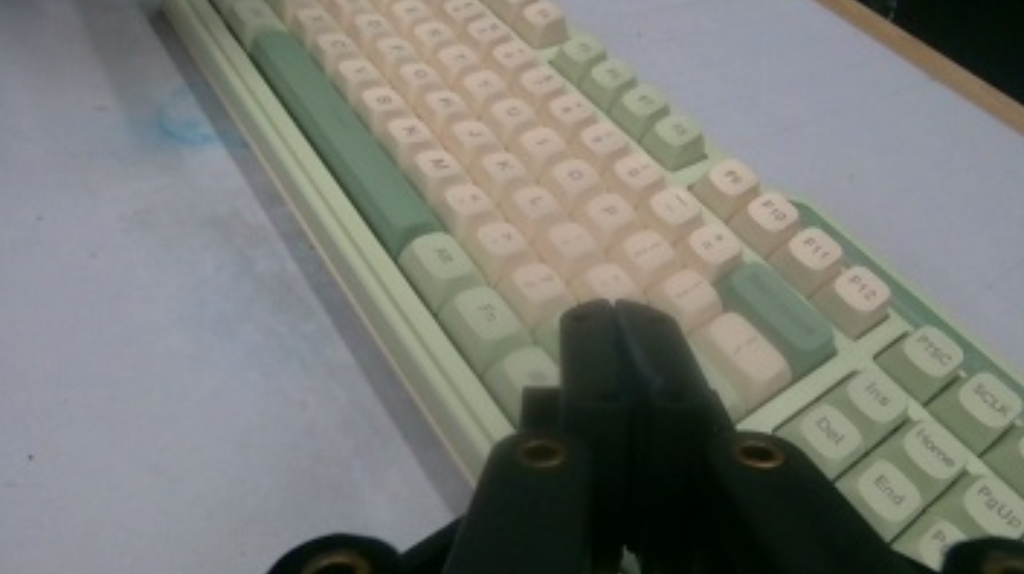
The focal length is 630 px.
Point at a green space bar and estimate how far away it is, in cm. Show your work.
Location: (381, 192)
Endpoints: (317, 153), (360, 123)
Size in the image = √((360 − 317)² + (153 − 123)²) = 52 px
Actual size ≈ 1.7 cm
Depth = focal length × actual size ÷ size in the image = 630 × 1.7 ÷ 52 = 20.6 cm
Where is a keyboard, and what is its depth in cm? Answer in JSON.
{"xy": [509, 186], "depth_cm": 20.2}
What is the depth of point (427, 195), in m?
0.198
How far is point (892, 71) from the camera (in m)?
0.388
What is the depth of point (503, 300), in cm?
18.0
